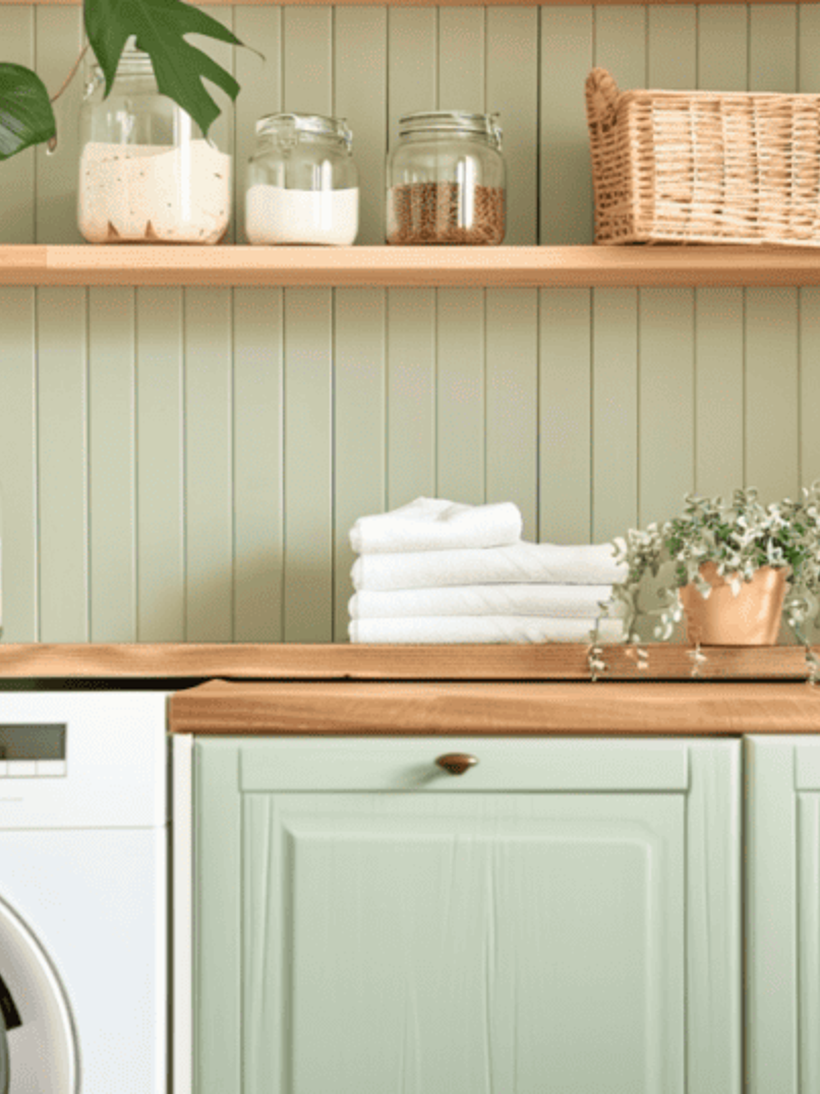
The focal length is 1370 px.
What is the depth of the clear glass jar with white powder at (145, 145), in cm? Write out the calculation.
Endpoints: (134, 47), (134, 242)
True size ≈ 28.0 cm
Apparent size = 242 − 47 = 195 px
Distance from the camera = focal length × true size / apparent size = 1370 × 28.0 / 195 = 196.7 cm
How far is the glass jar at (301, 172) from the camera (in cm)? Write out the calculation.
Endpoints: (300, 113), (300, 245)
True size ≈ 19.1 cm
Apparent size = 245 − 113 = 132 px
Distance from the camera = focal length × true size / apparent size = 1370 × 19.1 / 132 = 198.2 cm
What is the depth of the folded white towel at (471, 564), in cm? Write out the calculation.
Endpoints: (352, 570), (621, 562)
True size ≈ 36.6 cm
Apparent size = √((621 − 352)² + (570 − 562)²) = 269 px
Distance from the camera = focal length × true size / apparent size = 1370 × 36.6 / 269 = 186.4 cm
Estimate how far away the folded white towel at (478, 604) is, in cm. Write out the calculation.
Endpoints: (348, 601), (605, 601)
True size ≈ 34.8 cm
Apparent size = 605 − 348 = 257 px
Distance from the camera = focal length × true size / apparent size = 1370 × 34.8 / 257 = 185.5 cm
